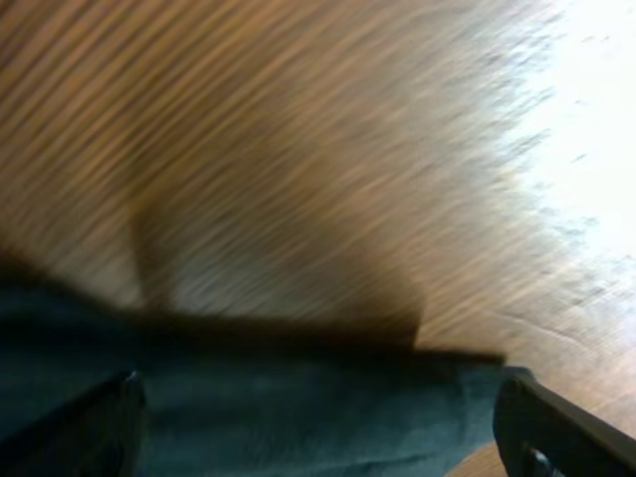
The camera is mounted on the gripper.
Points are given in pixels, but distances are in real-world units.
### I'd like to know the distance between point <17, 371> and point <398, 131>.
approx 0.103 m

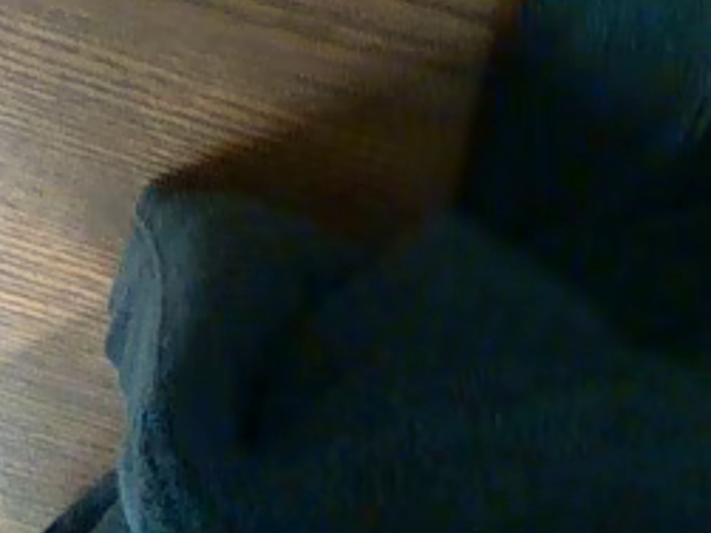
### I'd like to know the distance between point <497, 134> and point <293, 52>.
approx 0.046 m

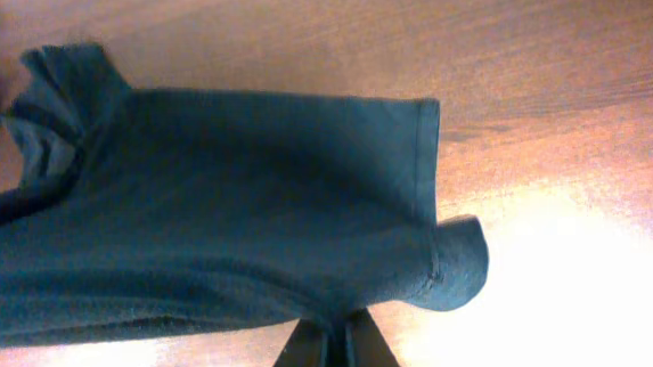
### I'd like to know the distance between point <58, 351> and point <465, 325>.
approx 0.570 m

